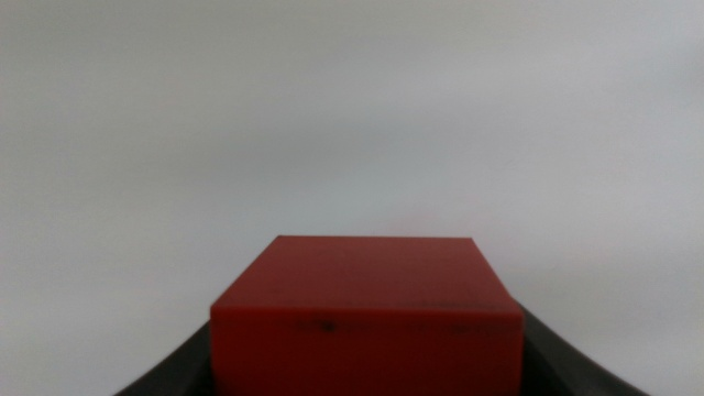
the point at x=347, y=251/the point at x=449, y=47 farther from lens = the point at x=449, y=47
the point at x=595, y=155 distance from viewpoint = 9 inches
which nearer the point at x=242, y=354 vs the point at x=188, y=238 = the point at x=242, y=354
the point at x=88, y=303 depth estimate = 10 inches
